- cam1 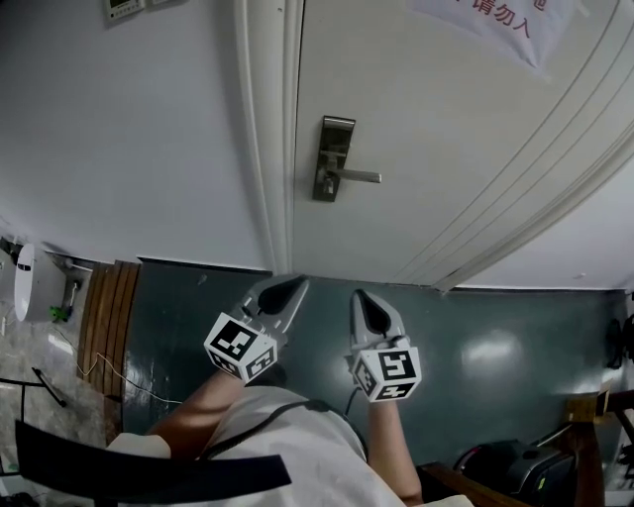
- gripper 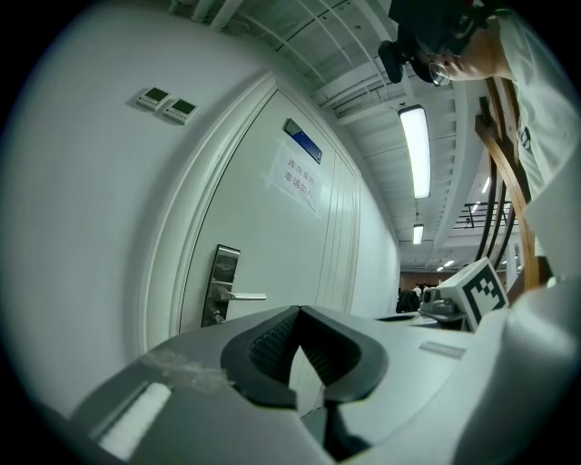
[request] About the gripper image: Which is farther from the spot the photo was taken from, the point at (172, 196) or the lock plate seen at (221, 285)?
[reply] the lock plate seen at (221, 285)
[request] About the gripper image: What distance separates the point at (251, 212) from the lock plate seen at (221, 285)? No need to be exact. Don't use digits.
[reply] ten inches
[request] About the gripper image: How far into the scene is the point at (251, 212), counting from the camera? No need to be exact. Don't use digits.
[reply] seventeen inches
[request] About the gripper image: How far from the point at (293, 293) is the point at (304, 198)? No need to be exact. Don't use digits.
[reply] seventeen inches
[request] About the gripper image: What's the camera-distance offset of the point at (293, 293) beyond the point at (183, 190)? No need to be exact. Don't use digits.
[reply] ten inches
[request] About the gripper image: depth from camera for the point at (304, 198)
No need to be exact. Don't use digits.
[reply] twenty-five inches
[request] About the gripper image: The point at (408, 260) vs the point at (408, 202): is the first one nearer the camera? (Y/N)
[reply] N
